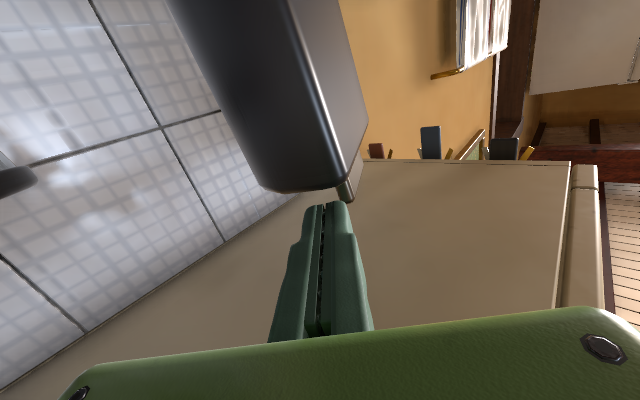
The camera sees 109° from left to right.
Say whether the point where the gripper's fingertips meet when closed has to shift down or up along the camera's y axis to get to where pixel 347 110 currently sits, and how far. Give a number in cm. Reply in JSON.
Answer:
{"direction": "up", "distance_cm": 4.9}

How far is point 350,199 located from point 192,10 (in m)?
0.108

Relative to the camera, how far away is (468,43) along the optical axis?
0.696m

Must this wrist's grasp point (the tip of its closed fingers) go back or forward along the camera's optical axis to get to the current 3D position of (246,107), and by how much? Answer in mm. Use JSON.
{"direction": "back", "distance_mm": 51}

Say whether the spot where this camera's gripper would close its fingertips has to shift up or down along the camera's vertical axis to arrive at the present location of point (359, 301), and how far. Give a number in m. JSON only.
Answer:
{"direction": "down", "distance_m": 0.026}

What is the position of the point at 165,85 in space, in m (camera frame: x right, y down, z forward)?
(-0.168, -0.125, 0.251)

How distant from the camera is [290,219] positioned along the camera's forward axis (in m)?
0.333

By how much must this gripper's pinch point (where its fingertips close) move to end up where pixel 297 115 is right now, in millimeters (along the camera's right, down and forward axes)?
(-14, -34, -59)

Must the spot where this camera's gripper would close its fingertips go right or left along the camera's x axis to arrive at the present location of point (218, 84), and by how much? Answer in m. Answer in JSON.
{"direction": "left", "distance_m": 0.050}

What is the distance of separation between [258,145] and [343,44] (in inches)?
3.78

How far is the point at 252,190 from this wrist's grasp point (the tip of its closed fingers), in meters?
0.222

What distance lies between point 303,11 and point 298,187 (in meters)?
0.067

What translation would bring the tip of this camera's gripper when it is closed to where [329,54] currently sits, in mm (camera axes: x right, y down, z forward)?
(-2, -70, -39)

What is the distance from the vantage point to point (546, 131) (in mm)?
3803

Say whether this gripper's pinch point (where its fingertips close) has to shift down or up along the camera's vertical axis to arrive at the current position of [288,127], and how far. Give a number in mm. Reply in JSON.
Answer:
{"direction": "up", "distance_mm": 31}

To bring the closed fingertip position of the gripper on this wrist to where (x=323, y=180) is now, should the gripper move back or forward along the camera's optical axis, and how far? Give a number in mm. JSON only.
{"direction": "back", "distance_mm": 48}

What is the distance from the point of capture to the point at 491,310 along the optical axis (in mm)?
151

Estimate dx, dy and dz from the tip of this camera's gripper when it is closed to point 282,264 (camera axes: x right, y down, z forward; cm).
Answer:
(-4.6, 6.7, 10.2)

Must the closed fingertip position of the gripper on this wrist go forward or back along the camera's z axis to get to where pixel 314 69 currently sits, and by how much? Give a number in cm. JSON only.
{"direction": "back", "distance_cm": 6.3}

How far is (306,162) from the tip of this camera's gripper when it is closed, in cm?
5.4
